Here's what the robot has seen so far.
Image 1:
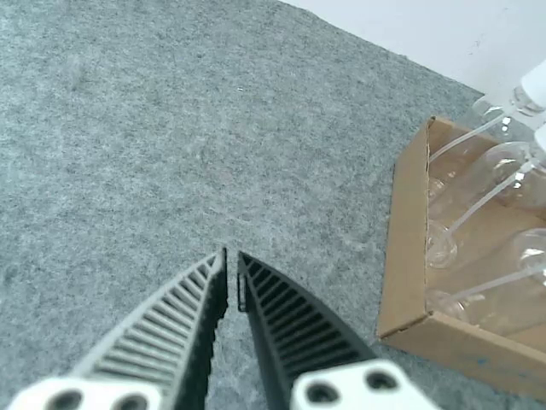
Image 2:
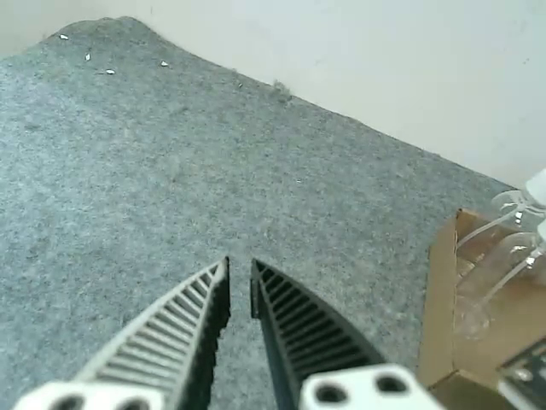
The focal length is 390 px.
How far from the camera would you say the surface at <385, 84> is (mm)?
Maybe 536 millimeters.
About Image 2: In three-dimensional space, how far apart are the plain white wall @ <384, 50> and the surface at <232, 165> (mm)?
Approximately 256 millimeters.
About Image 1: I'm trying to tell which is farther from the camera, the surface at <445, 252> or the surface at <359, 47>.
That would be the surface at <359, 47>.
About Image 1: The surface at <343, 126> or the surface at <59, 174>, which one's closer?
The surface at <59, 174> is closest.
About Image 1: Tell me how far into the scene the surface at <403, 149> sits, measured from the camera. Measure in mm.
405 millimeters or so.
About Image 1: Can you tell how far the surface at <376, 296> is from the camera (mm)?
I'd estimate 323 millimeters.
